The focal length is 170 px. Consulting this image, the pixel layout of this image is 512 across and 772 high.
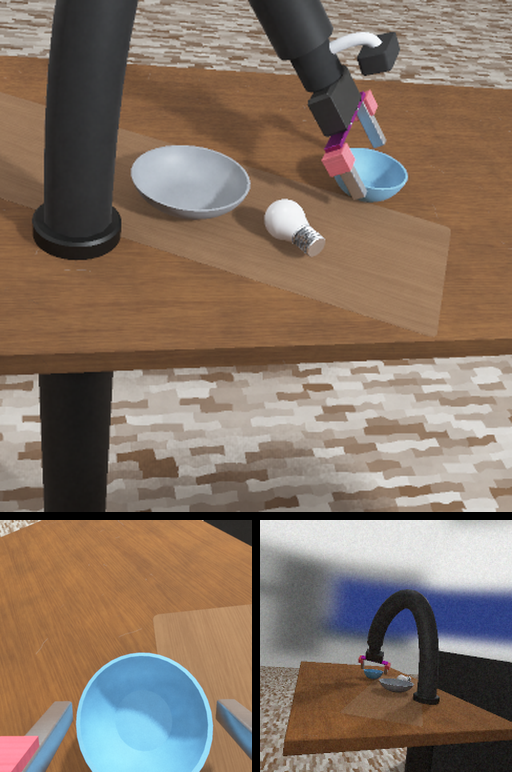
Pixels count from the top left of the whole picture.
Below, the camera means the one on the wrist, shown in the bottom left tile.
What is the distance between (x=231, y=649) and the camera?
177 mm

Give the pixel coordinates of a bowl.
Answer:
(144, 717)

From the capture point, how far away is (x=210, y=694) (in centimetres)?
15.9

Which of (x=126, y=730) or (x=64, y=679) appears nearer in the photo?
(x=126, y=730)

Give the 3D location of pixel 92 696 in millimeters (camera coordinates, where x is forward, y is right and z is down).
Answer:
(144, -28, 42)

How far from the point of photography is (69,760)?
0.15 metres

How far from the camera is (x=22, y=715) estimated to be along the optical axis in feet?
0.57

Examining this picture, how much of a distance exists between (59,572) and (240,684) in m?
0.29

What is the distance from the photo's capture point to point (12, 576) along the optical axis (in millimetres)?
289

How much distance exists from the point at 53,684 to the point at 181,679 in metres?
0.13

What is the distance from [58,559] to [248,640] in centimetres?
30.4

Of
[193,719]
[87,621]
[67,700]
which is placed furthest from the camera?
[87,621]

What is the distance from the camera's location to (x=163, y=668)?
0.490 ft

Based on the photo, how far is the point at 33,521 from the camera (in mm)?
1912

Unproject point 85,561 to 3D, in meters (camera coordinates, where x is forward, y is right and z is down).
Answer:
(0.284, -0.066, -0.138)

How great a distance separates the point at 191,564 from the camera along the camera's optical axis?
24.7 centimetres

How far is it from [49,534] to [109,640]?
11.33 inches

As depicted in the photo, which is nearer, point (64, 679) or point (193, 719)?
point (193, 719)
